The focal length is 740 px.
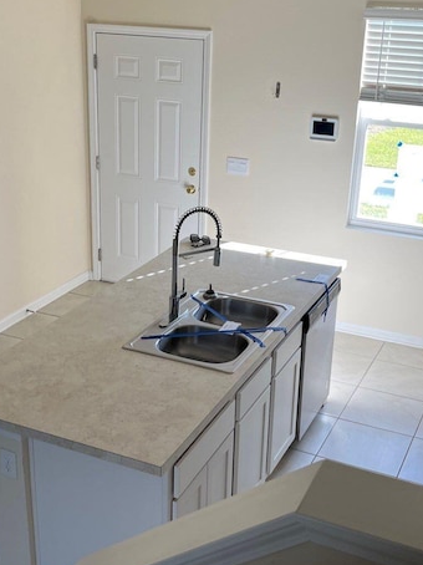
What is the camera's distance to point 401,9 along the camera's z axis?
15.8ft

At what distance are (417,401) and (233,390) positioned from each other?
2247 mm

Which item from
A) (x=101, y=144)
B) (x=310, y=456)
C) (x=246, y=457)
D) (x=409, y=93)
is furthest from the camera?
(x=101, y=144)

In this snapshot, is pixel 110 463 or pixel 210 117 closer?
pixel 110 463

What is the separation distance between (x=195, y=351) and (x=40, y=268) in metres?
2.75

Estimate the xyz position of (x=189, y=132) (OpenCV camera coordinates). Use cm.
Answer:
(-17, -114, 565)

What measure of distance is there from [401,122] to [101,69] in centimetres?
235

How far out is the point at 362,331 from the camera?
5636 millimetres

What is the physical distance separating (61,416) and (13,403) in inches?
8.6

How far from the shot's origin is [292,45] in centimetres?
518

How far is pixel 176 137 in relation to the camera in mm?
5704

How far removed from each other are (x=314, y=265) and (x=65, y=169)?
8.04ft

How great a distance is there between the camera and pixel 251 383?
3.21 meters

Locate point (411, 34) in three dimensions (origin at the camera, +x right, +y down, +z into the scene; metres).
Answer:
(1.30, -1.62, 4.86)

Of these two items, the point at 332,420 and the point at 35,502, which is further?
the point at 332,420

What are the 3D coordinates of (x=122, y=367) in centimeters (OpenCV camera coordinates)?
(-36, 35, 302)

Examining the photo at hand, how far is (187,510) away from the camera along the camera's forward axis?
2.81 metres

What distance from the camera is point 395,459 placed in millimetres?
4177

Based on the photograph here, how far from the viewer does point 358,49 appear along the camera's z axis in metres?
5.01

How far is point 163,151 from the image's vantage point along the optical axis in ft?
19.0

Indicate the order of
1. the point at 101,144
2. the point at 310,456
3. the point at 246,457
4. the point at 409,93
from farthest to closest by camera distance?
the point at 101,144 > the point at 409,93 > the point at 310,456 > the point at 246,457

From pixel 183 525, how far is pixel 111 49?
4.87 meters

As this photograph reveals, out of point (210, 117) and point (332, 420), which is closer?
point (332, 420)
